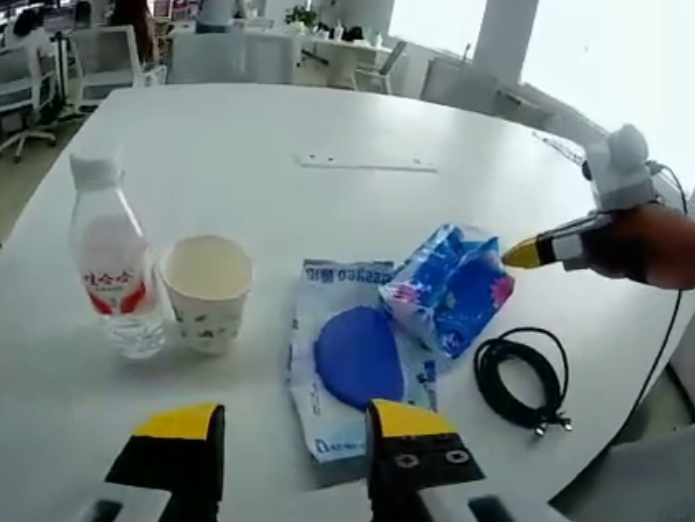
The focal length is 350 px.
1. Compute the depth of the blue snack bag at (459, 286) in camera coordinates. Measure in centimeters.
Maybe 32.3 centimeters.
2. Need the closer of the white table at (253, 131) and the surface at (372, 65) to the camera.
The white table at (253, 131) is nearer.
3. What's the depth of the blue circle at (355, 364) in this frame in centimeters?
Looks like 28.8 centimeters.
